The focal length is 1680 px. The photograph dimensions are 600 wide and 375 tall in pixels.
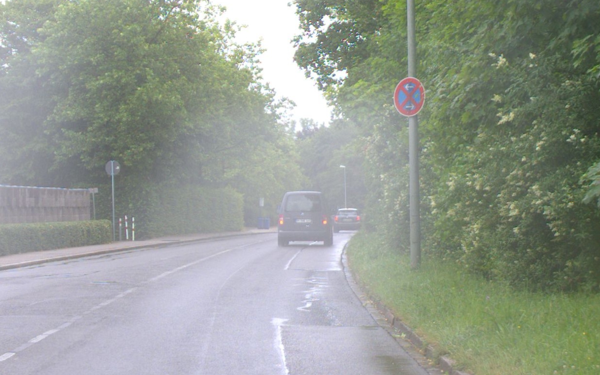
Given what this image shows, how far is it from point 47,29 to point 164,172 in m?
8.53

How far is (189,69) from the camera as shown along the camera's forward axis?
242 feet

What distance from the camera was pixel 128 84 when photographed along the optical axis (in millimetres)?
73978

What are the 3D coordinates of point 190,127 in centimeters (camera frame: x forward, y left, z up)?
(7307, 476, 261)

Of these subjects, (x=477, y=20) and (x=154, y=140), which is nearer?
(x=477, y=20)

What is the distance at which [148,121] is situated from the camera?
72092mm

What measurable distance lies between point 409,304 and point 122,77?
170ft

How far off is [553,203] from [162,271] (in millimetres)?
16185

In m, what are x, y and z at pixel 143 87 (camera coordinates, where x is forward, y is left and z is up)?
(73.39, 6.87, 4.36)

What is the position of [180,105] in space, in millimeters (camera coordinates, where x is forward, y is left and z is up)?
(72208, 5157, 3480)

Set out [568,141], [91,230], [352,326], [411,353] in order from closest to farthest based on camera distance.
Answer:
[411,353] < [568,141] < [352,326] < [91,230]

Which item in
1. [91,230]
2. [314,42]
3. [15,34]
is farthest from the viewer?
[15,34]

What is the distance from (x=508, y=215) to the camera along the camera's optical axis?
63.0 feet

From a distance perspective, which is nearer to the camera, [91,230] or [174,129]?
[91,230]

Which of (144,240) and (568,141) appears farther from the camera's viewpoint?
(144,240)

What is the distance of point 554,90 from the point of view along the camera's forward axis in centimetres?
1843

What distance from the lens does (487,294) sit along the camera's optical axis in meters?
19.1

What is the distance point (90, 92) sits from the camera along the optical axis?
7384 cm

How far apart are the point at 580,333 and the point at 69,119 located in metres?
63.4

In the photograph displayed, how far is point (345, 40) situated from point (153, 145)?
22649 mm

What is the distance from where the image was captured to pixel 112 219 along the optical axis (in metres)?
62.3

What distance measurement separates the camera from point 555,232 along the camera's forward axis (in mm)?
18770

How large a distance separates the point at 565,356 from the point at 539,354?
0.41 meters
